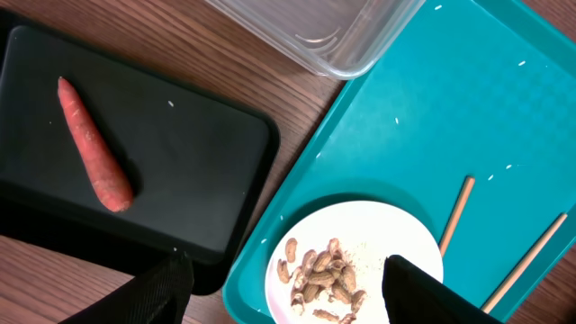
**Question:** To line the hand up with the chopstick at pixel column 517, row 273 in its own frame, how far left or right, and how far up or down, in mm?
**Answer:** Right 260 mm, down 185 mm

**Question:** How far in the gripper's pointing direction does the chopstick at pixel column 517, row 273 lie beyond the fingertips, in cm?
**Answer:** Around 17.0 cm

